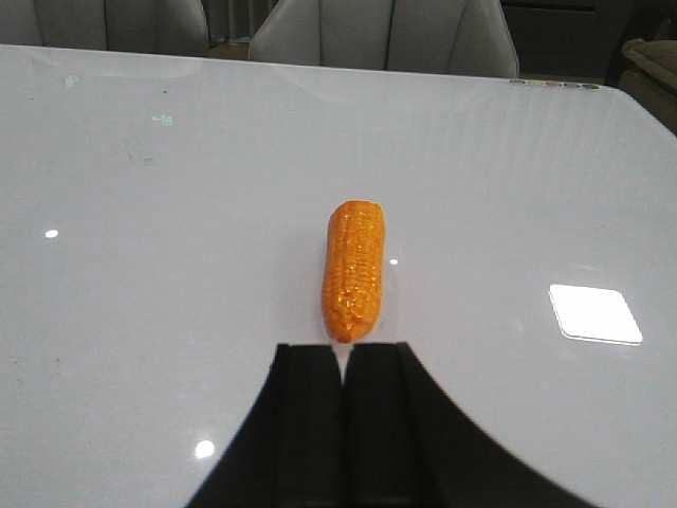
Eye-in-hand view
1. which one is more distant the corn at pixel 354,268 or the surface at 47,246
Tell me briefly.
The surface at 47,246 is farther.
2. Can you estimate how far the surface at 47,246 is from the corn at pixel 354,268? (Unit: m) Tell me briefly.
~0.249 m
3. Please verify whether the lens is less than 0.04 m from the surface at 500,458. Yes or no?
no
